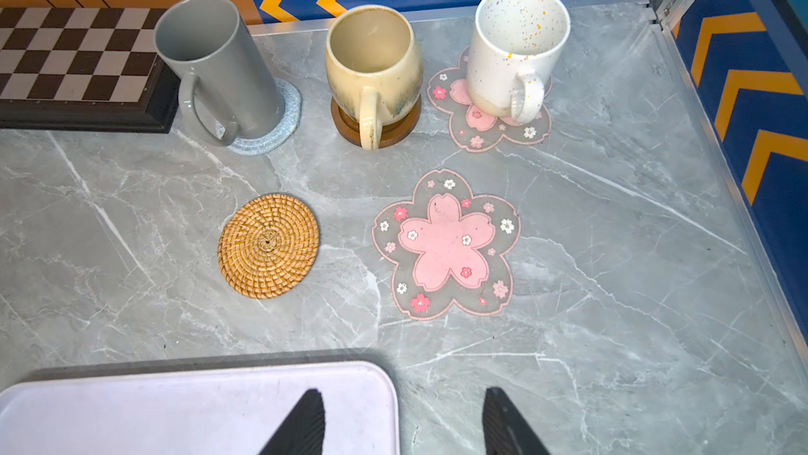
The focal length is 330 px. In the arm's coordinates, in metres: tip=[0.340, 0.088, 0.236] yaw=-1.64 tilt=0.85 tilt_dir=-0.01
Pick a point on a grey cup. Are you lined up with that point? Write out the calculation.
Grey cup: pixel (227, 90)
Going straight down, the gripper lands at: (420, 376)
Offset right in the image ≈ -0.187 m
Offset up in the image ≈ 0.239 m
Image right, in the arm's axes = (cos(yaw), sin(yaw)) = (cos(-1.64), sin(-1.64)) = (-0.069, -0.998)
Image up, in the arm's axes = (-sin(yaw), cos(yaw)) = (0.998, -0.069)
Move = offset right * image right + offset up * image up = -0.187 * (-0.069, -0.998) + 0.239 * (0.998, -0.069) = (0.251, 0.170) m
New position = tip + move = (0.340, 0.088) + (0.251, 0.170) = (0.591, 0.258) m
Length of the move = sqrt(0.251^2 + 0.170^2) = 0.303 m
Lined up (within 0.02 m)? 0.303 >= 0.02, so no
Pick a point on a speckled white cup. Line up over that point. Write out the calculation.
Speckled white cup: pixel (522, 17)
Going straight down, the gripper lands at: (420, 376)
Offset right in the image ≈ 0.113 m
Offset up in the image ≈ 0.333 m
Image right, in the arm's axes = (cos(yaw), sin(yaw)) = (cos(-1.64), sin(-1.64)) = (-0.069, -0.998)
Image up, in the arm's axes = (-sin(yaw), cos(yaw)) = (0.998, -0.069)
Move = offset right * image right + offset up * image up = 0.113 * (-0.069, -0.998) + 0.333 * (0.998, -0.069) = (0.325, -0.136) m
New position = tip + move = (0.340, 0.088) + (0.325, -0.136) = (0.665, -0.048) m
Length of the move = sqrt(0.325^2 + (-0.136)^2) = 0.352 m
Already lined up (within 0.02 m)? 0.352 >= 0.02, so no
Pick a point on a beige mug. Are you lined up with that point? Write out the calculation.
Beige mug: pixel (373, 50)
Going straight down, the gripper lands at: (420, 376)
Offset right in the image ≈ -0.049 m
Offset up in the image ≈ 0.305 m
Image right, in the arm's axes = (cos(yaw), sin(yaw)) = (cos(-1.64), sin(-1.64)) = (-0.069, -0.998)
Image up, in the arm's axes = (-sin(yaw), cos(yaw)) = (0.998, -0.069)
Move = offset right * image right + offset up * image up = -0.049 * (-0.069, -0.998) + 0.305 * (0.998, -0.069) = (0.308, 0.028) m
New position = tip + move = (0.340, 0.088) + (0.308, 0.028) = (0.648, 0.116) m
Length of the move = sqrt(0.308^2 + 0.028^2) = 0.309 m
Lined up (within 0.02 m)? 0.309 >= 0.02, so no
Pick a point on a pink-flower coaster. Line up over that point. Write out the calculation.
Pink-flower coaster: pixel (448, 235)
Going straight down, the gripper lands at: (420, 376)
Offset right in the image ≈ 0.029 m
Offset up in the image ≈ 0.127 m
Image right, in the arm's axes = (cos(yaw), sin(yaw)) = (cos(-1.64), sin(-1.64)) = (-0.069, -0.998)
Image up, in the arm's axes = (-sin(yaw), cos(yaw)) = (0.998, -0.069)
Move = offset right * image right + offset up * image up = 0.029 * (-0.069, -0.998) + 0.127 * (0.998, -0.069) = (0.125, -0.038) m
New position = tip + move = (0.340, 0.088) + (0.125, -0.038) = (0.465, 0.050) m
Length of the move = sqrt(0.125^2 + (-0.038)^2) = 0.131 m
Already lined up (within 0.02 m)? 0.131 >= 0.02, so no
